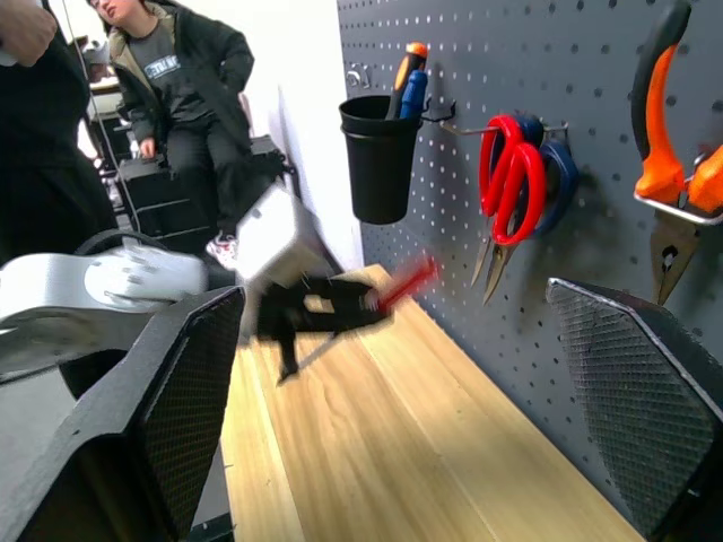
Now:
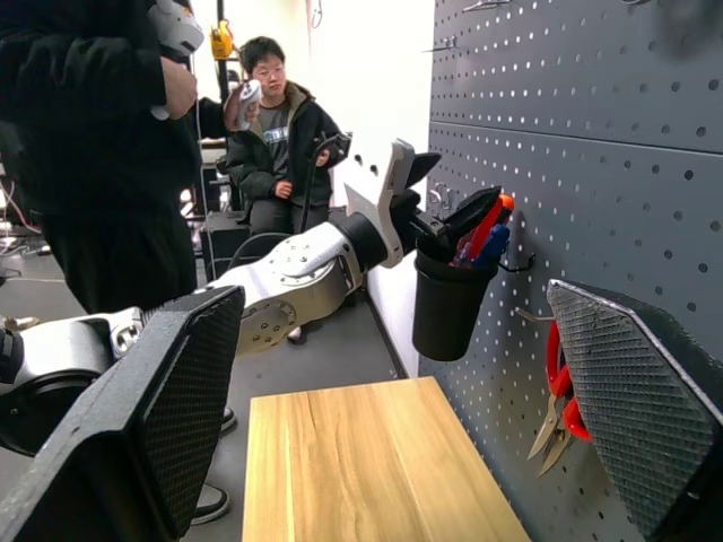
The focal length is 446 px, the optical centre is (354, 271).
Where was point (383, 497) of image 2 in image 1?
[349, 364]
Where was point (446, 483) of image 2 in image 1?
[405, 342]
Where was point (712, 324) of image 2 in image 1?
[614, 103]
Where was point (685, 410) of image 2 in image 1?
on the gripper
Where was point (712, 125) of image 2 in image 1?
out of view
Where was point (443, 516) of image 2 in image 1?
[406, 367]
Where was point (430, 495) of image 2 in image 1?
[392, 354]
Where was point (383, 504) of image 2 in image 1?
[350, 370]
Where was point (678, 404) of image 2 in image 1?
on the gripper
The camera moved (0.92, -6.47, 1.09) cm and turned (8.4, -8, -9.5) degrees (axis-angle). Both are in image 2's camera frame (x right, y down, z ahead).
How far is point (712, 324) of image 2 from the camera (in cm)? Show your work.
In image 1: (614, 103)
Lens distortion: small
Corrected for the turn = (614, 103) rotated by (-8.4, 8, 9.5) degrees = (714, 214)
Shift in y = 214 − 324 = -110 px
Pixels from centre = 214 − 271 = -57 px
Depth = (focal length × move down − pixels from centre × move ahead) ÷ shift = (446 × (-6.47) − (-57) × 1.09) ÷ (-110) = (-2885.62 − (-62.13)) ÷ (-110) = -2823.49 ÷ (-110) = 25.7 cm
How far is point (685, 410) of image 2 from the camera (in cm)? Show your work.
In image 1: it moves with the camera, so can't triangulate
Depth ≈ 6.3 cm
